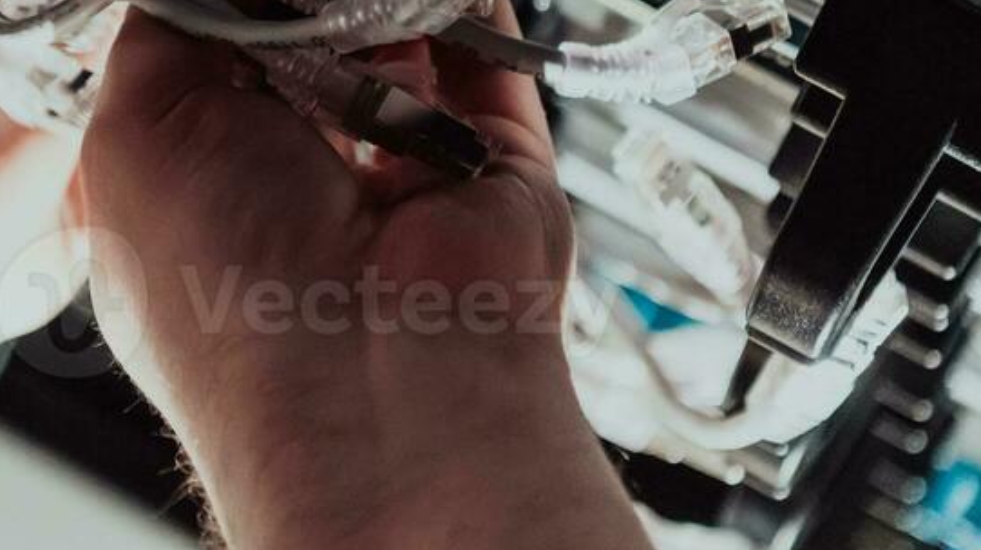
### Compute the real length of the transparent plastic connector at (674, 49). Measure in cm.
I'd put the transparent plastic connector at (674, 49) at 3.4 cm.

### For my lab report, what is the width of the transparent plastic connector at (674, 49), in cm?
That'd be about 1.3 cm.

### Between the transparent plastic connector at (674, 49) and the black plastic clip at (889, 145), how far is it, in cm?
Around 3.5 cm, point to point.

### Work out how far the transparent plastic connector at (674, 49) is from the camera's viewpoint. Measure in cm.
Somewhere near 34.4 cm.

